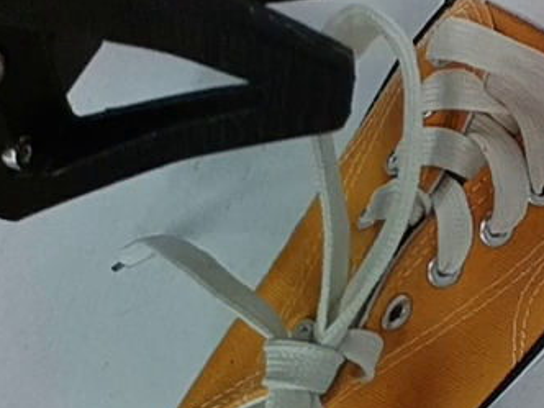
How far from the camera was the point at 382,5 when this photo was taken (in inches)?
8.28

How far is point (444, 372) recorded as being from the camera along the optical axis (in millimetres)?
132

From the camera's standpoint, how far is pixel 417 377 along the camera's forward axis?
13.2 centimetres

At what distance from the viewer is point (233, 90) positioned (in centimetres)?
10.1

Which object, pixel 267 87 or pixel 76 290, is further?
pixel 76 290

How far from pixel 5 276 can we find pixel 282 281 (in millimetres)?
181

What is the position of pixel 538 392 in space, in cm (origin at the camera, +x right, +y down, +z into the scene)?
(8.2, 5.6, 15.2)

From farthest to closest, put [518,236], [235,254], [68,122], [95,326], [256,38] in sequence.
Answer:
[95,326], [235,254], [518,236], [68,122], [256,38]

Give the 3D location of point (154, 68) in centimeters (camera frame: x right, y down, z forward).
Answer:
(-5.4, -6.3, 25.2)

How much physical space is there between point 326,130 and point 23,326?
8.26 inches

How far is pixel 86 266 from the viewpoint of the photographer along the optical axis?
9.44 inches

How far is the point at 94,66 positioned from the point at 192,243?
0.116 meters

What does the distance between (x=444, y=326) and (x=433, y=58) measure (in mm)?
69

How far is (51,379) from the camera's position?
234 millimetres

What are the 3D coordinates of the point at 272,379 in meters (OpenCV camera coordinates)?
(0.000, 0.033, 0.103)

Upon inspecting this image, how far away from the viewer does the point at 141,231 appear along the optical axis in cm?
23.1

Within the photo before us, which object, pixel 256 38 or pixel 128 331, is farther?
pixel 128 331

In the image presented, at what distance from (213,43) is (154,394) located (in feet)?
0.530

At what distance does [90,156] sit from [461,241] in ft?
0.276

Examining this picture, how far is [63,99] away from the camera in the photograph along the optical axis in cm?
10.8

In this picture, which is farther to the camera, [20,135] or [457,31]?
[457,31]

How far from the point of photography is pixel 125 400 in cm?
21.4

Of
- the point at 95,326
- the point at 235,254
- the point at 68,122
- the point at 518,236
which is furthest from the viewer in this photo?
the point at 95,326
